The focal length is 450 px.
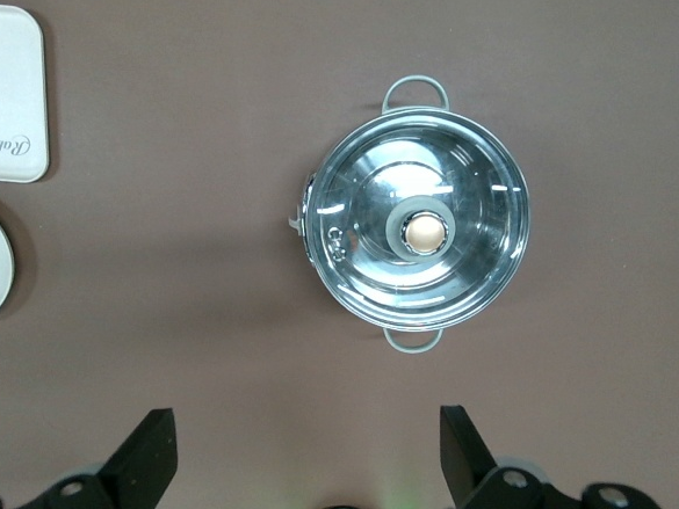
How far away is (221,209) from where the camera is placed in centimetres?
61.5

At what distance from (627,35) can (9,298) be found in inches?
36.00

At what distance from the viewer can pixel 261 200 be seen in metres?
0.61

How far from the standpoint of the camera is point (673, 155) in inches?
23.28

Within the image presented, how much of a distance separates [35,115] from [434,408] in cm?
69.1

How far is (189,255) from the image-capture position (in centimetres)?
62.9

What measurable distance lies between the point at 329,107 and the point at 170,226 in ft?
0.89

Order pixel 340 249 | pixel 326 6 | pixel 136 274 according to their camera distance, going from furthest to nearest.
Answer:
pixel 136 274, pixel 326 6, pixel 340 249

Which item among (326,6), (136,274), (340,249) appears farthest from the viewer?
(136,274)

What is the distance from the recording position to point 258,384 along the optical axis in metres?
0.67

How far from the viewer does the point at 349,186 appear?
547mm

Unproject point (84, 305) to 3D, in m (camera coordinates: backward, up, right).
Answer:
(-0.647, -0.074, -0.370)

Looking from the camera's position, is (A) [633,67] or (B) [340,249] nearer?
(B) [340,249]

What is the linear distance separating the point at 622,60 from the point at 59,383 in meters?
0.91

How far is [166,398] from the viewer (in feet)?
2.21

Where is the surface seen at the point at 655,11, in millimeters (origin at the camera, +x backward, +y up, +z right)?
(-556, 305, 395)

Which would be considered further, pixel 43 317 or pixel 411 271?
pixel 43 317

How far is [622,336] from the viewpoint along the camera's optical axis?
64.4 centimetres

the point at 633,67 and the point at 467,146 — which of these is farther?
the point at 633,67

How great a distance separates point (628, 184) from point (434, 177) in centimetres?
27.1

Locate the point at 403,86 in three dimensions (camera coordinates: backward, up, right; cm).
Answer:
(-58.0, 21.9, 8.3)

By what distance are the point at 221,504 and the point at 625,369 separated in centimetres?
65.1

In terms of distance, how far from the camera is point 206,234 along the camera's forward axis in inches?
24.52
